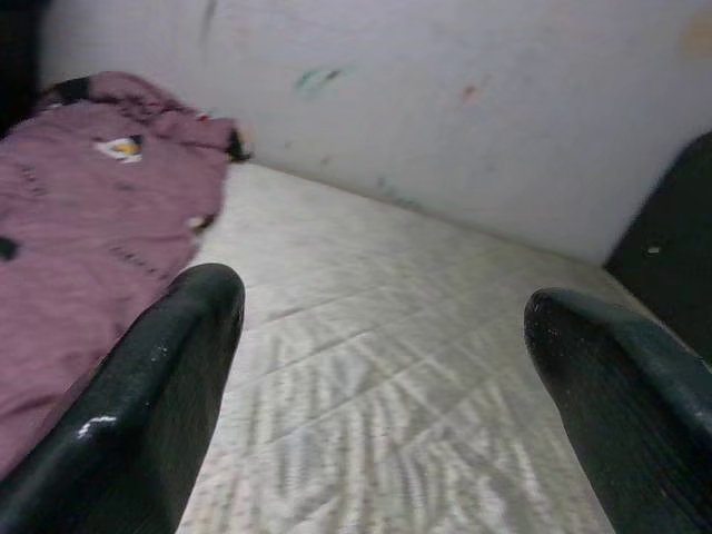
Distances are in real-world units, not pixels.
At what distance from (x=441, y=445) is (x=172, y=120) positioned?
0.980 metres

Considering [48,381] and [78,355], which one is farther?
[78,355]

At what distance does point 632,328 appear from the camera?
0.072m

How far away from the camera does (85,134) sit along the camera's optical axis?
37.38 inches

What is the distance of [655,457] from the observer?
0.062m

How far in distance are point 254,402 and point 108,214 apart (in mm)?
448

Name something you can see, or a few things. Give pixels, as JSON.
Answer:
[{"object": "white wall", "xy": [445, 100]}]

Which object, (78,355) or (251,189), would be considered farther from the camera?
(251,189)

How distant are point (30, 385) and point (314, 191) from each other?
0.865 meters

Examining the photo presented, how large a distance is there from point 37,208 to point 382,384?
2.005ft

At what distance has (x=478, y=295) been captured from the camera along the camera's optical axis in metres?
1.028

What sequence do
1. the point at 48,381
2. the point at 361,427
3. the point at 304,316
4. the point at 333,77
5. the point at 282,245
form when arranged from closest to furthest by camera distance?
1. the point at 48,381
2. the point at 361,427
3. the point at 304,316
4. the point at 282,245
5. the point at 333,77

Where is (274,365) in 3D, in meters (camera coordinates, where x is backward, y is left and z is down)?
(-0.625, 0.117, 0.136)

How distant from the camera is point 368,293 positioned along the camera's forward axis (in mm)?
870

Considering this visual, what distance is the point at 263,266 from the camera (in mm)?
830

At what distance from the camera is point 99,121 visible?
1.003 metres

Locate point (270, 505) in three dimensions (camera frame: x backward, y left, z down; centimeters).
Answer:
(-45.4, 8.9, 24.1)

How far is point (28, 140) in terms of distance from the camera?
87.7 centimetres
